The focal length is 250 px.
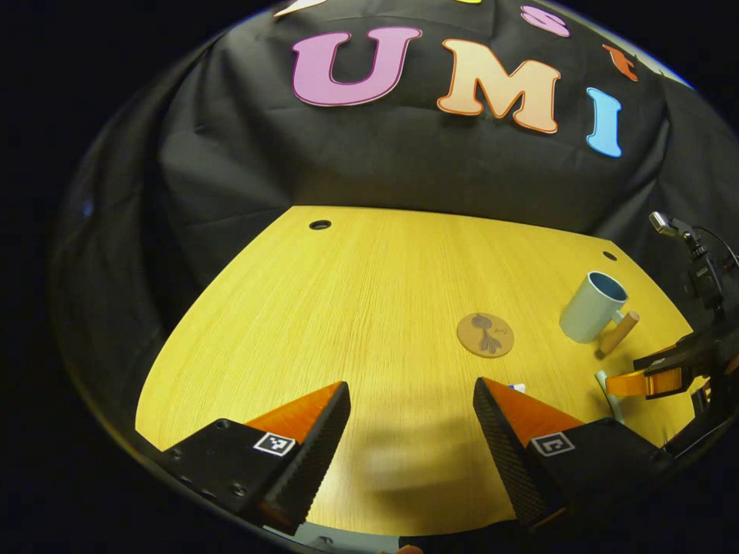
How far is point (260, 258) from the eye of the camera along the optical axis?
1.489ft

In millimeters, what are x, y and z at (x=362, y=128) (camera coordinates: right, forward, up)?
(-39, 513, 420)

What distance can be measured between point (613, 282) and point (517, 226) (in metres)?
0.42

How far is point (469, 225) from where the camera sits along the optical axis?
593 millimetres

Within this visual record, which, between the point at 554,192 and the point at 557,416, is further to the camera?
the point at 554,192

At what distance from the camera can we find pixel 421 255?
46.8 cm

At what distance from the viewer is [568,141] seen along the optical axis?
0.40 metres

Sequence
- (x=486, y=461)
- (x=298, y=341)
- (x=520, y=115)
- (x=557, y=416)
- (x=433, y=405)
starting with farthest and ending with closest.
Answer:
(x=520, y=115)
(x=298, y=341)
(x=433, y=405)
(x=486, y=461)
(x=557, y=416)

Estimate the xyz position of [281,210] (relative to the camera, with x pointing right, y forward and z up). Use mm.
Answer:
(-270, 681, 222)

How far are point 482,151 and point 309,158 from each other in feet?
1.48

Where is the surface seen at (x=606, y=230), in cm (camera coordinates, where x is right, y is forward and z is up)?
(78.2, 52.8, 19.3)

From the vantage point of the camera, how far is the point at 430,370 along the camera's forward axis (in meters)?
0.25

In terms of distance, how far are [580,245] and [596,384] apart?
1.707ft

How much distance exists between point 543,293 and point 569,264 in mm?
183

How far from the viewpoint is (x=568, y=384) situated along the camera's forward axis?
20.0cm

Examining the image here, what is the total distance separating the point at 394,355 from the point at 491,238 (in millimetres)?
421

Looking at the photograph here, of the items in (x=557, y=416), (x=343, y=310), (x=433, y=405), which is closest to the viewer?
(x=557, y=416)

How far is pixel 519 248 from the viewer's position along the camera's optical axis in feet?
1.60

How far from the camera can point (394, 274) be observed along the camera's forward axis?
16.36 inches

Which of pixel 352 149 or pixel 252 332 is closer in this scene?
pixel 252 332

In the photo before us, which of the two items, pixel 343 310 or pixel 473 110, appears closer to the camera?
pixel 343 310

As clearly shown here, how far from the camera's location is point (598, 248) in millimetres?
497

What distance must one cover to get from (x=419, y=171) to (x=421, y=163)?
0.03m
